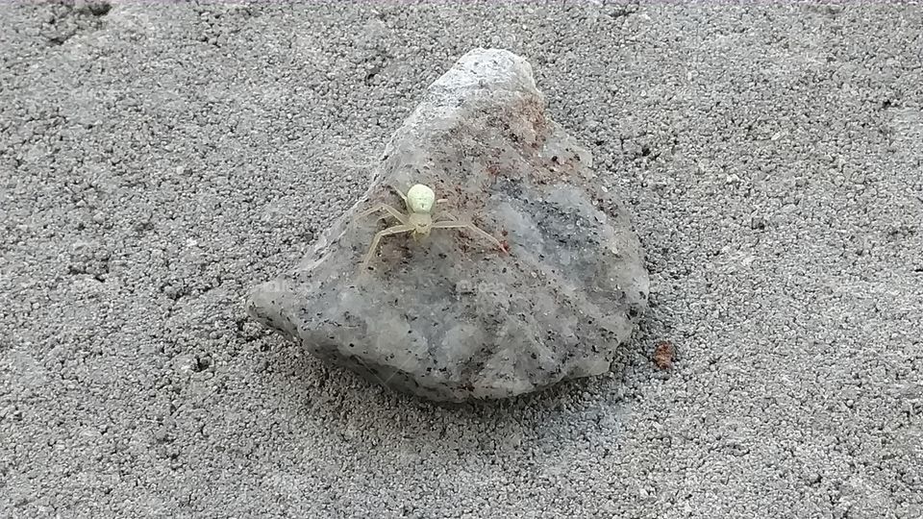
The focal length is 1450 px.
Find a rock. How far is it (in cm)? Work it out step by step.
Location: (461, 274)
Edges: (322, 358), (590, 170)
Size in pixels = √((590 - 322)² + (358 - 170)²) = 327 px
Real size ≈ 4.3 cm
Depth = focal length × real size / size in pixels = 1450 × 4.3 / 327 = 19.1 cm
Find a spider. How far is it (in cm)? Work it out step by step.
Location: (419, 218)
Edges: (356, 218), (504, 245)
Size in pixels = √((504 - 356)² + (245 - 218)²) = 150 px
Real size ≈ 1.9 cm
Depth = focal length × real size / size in pixels = 1450 × 1.9 / 150 = 18.4 cm
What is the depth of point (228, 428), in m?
0.192
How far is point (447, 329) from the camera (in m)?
0.185
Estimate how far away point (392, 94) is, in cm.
22.0
